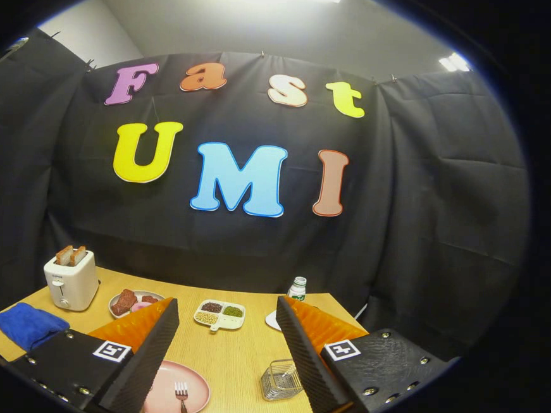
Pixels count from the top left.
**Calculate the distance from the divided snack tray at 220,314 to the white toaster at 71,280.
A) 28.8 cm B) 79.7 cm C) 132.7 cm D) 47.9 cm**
D

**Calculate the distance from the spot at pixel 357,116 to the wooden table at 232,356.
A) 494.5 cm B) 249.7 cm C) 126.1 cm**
C

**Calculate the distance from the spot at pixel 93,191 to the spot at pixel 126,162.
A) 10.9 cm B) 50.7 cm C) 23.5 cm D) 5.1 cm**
C

